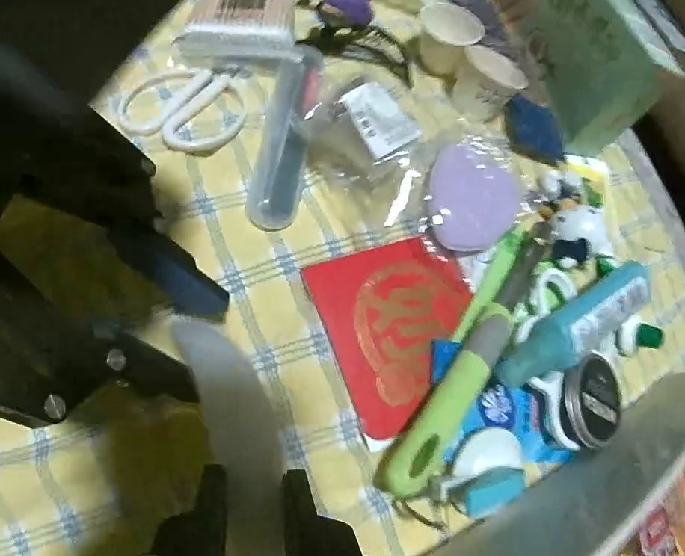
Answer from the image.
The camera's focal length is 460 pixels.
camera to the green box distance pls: 30.8 cm
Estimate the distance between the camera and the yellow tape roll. No yellow tape roll in this image
